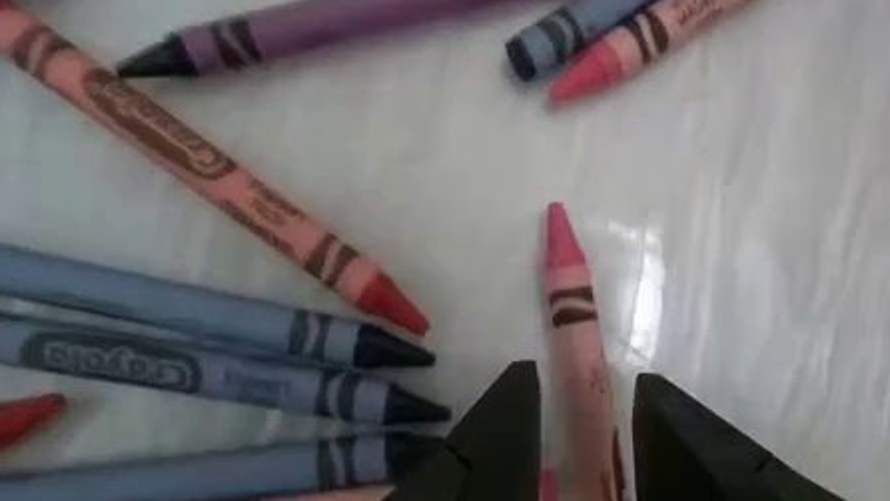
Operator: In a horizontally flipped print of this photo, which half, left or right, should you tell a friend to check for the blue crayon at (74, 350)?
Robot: right
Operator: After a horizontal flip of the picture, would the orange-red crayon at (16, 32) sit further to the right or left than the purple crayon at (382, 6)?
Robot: right
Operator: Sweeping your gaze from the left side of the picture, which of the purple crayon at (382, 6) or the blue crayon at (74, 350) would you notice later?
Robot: the purple crayon
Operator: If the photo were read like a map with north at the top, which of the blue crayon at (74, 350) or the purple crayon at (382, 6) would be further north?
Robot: the purple crayon
